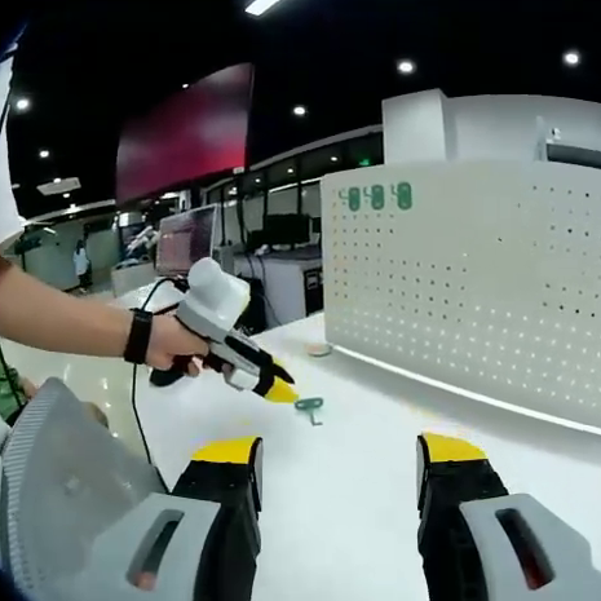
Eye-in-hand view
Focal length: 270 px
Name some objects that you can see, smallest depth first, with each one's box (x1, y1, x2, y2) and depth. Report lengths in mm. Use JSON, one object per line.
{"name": "black wristband", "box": [123, 309, 154, 364], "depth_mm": 229}
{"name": "green hook", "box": [295, 397, 323, 425], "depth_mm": 391}
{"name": "large red display screen", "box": [115, 63, 252, 203], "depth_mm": 552}
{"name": "computer monitor", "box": [156, 204, 217, 275], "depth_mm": 767}
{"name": "computer monitor", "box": [264, 213, 310, 246], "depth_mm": 3012}

